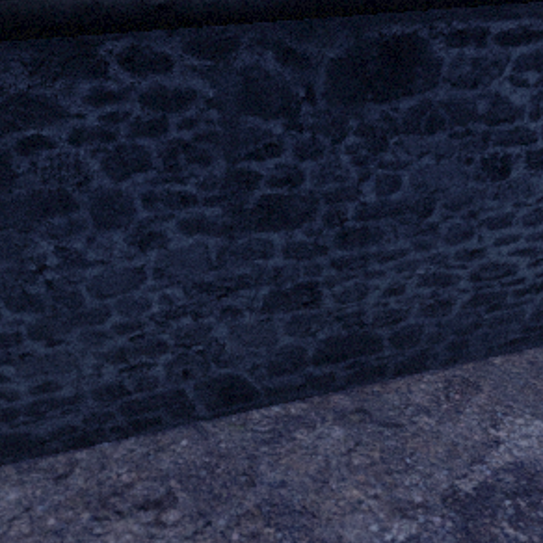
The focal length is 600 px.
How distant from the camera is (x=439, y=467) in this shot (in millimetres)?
3945

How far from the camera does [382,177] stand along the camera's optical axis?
4049mm

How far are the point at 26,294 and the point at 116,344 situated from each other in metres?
0.62

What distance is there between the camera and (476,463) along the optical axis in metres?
3.92

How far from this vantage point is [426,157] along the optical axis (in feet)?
13.2

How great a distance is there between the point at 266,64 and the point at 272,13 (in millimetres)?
316

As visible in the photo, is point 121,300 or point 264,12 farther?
point 121,300

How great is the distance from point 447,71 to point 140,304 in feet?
8.12

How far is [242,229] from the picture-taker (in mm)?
4067

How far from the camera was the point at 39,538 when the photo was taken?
13.0ft

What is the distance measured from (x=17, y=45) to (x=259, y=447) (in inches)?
111

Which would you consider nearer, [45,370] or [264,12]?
[264,12]

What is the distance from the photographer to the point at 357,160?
3.97 meters

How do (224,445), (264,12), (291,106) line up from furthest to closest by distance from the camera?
(224,445) > (291,106) > (264,12)

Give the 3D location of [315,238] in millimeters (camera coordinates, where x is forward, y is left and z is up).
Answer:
(4172, -325, 199)

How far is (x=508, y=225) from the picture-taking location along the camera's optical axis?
437 cm

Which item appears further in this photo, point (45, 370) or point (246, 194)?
point (45, 370)

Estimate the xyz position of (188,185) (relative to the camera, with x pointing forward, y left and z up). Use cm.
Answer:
(388, 46, 49)

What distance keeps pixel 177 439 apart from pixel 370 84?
287 centimetres

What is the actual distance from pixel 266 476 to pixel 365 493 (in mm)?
723

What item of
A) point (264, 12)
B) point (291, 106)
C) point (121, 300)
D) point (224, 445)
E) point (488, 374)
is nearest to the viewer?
point (264, 12)

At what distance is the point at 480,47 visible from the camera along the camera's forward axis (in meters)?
3.77

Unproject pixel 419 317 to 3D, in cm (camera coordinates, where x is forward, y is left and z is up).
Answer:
(462, -119, -37)
